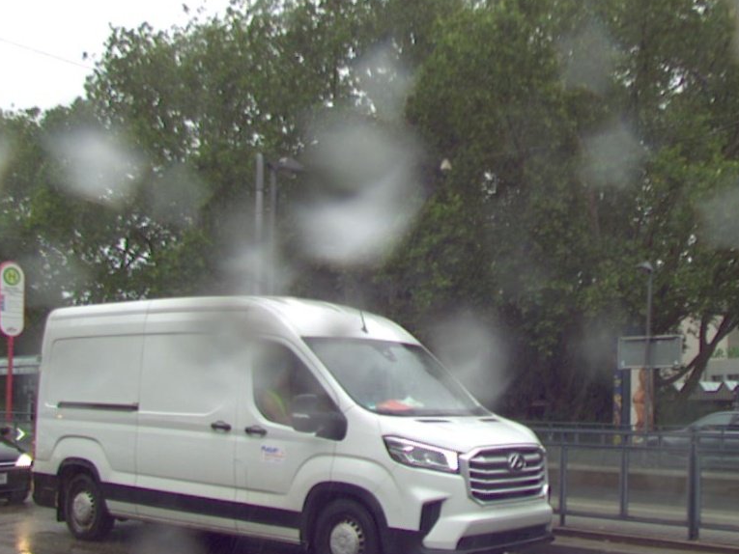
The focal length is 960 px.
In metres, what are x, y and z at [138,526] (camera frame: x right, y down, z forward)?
(-2.16, 2.27, 8.86)

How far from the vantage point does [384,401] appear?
26.4 feet

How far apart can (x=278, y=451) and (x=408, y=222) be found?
29756 millimetres

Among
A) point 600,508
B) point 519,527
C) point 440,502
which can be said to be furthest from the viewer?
point 600,508

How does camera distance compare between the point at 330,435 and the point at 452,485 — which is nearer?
the point at 452,485

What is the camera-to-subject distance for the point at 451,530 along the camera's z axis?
23.2 feet

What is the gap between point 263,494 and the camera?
8.05m

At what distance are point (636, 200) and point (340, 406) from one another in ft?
102

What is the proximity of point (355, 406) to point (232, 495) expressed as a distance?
1.55 m

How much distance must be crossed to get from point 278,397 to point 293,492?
3.27ft

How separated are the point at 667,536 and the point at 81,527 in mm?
5888

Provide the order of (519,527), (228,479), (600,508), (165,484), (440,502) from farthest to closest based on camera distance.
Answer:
1. (600,508)
2. (165,484)
3. (228,479)
4. (519,527)
5. (440,502)

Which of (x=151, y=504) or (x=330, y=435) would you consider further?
(x=151, y=504)

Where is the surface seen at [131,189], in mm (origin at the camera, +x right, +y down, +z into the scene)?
(-11321, -3981, 47034)

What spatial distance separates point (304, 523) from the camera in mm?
7752

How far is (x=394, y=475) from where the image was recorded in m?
7.15

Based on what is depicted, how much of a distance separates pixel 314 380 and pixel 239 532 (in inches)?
58.4

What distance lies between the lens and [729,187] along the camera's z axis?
32029 mm

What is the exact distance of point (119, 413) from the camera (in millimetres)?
9498

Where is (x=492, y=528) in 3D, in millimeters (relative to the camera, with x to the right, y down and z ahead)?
(964, 1921, 7395)

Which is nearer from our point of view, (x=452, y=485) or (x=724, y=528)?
(x=452, y=485)

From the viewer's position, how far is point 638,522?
955cm

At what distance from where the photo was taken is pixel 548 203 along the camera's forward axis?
34542mm
